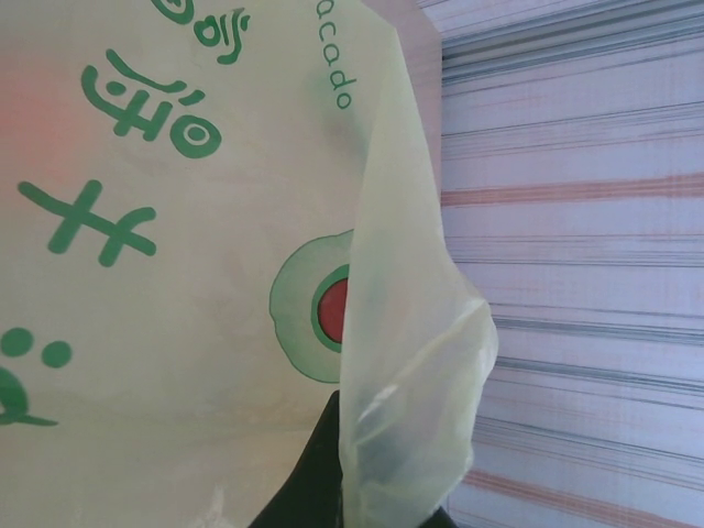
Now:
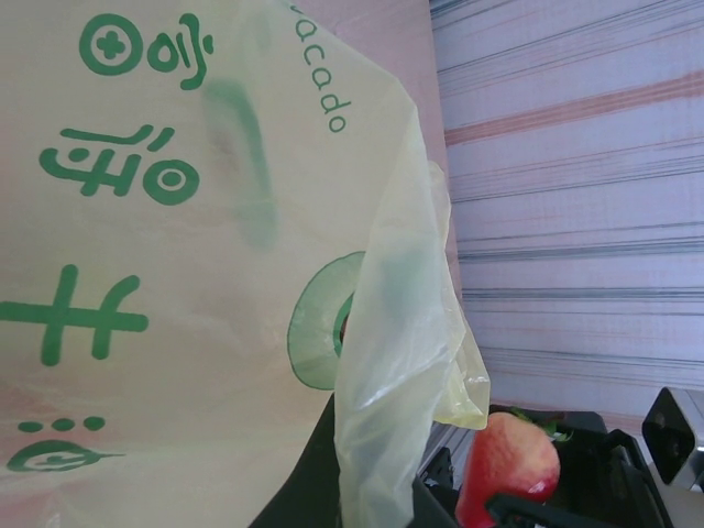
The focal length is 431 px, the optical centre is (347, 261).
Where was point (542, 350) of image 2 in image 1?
[510, 421]
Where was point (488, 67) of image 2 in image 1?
[489, 139]
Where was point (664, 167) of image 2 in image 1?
[643, 258]
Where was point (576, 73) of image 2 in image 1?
[571, 158]
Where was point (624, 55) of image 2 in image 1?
[615, 150]
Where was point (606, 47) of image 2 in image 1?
[599, 140]
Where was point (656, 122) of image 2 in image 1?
[639, 215]
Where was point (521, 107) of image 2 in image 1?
[516, 181]
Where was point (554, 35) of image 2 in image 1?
[554, 121]
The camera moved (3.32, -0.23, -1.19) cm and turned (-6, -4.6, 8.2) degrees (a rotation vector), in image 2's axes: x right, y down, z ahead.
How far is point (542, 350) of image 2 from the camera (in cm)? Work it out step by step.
Match in image 1: (510, 421)
Lens distortion: small
With the camera's turn undone = (510, 421) rotated by (6, 4.6, -8.2) degrees = (564, 349)
Disparity in x = 564 - 542 = 22 px
Pixels from centre = 564 - 347 = 217 px
Depth = (focal length * move right - pixels from centre * move ahead) / disparity = (431 * 3.32 - 217 * (-1.19)) / 22 = (1430.92 - (-258.23)) / 22 = 1689.15 / 22 = 76.8 cm
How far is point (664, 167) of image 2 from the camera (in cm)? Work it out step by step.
Match in image 1: (643, 258)
Lens distortion: small
With the camera's turn undone = (643, 258) rotated by (6, 4.6, -8.2) degrees = (694, 163)
Disparity in x = 694 - 664 = 30 px
Pixels from centre = 694 - 347 = 347 px
Depth = (focal length * move right - pixels from centre * move ahead) / disparity = (431 * 3.32 - 347 * (-1.19)) / 30 = (1430.92 - (-412.93)) / 30 = 1843.85 / 30 = 61.5 cm
